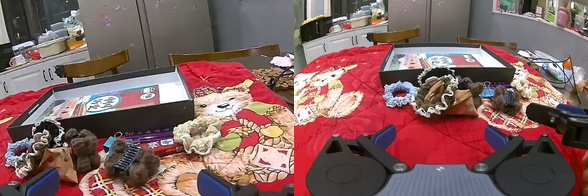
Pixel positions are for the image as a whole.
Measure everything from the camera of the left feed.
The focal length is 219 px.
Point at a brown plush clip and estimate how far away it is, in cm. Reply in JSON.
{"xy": [84, 149], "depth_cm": 26.1}
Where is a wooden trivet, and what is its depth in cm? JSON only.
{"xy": [287, 81], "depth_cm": 40.9}
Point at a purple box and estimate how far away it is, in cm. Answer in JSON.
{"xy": [150, 135], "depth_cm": 29.8}
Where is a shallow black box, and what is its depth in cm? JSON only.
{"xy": [103, 121], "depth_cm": 31.6}
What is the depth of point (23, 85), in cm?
189.0
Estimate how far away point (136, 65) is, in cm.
153.4
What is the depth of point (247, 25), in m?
1.09
